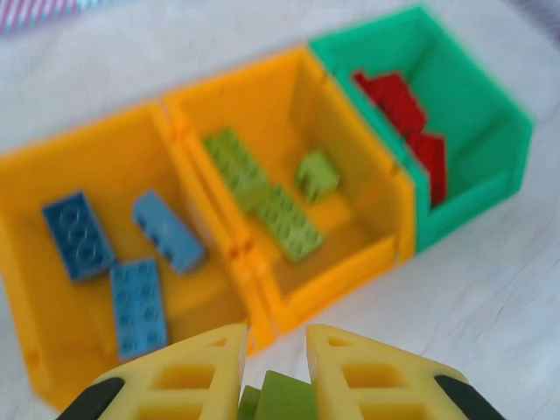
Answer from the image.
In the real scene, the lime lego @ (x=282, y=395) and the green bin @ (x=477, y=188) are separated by 24.9cm, point to point.
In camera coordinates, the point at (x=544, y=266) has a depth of 30.3cm.
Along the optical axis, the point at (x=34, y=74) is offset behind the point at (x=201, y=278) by 5.8cm.
